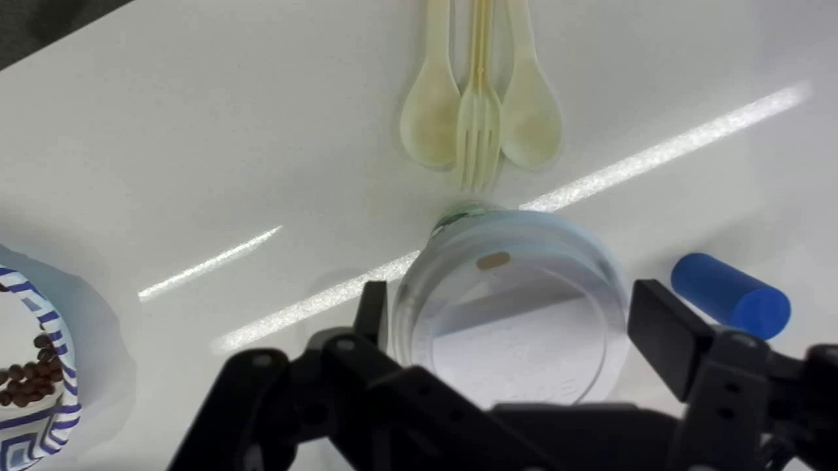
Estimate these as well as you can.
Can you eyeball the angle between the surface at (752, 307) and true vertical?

85 deg

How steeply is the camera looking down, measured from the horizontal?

76 deg

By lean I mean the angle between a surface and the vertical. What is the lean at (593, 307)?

85 deg

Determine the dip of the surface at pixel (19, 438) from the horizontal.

64 deg

